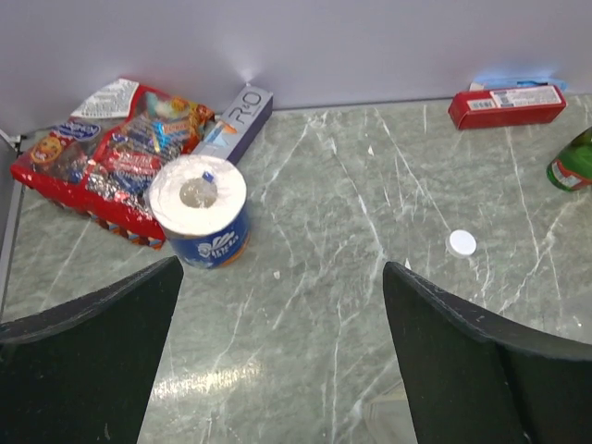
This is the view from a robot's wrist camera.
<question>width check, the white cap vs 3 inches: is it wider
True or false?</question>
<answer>False</answer>
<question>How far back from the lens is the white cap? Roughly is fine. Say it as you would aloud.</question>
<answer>Twenty inches</answer>
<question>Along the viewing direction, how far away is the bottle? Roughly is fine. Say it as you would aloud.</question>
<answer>Twenty-one inches</answer>
